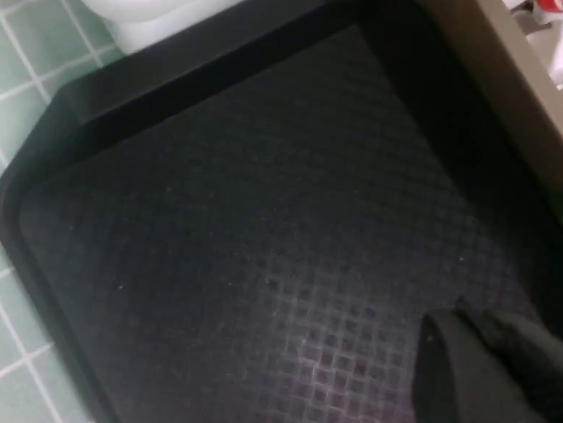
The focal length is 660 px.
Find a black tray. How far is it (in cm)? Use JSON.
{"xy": [257, 204], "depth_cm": 40.7}
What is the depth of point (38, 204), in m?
0.387
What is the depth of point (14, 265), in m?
0.371
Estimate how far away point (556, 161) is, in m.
0.396
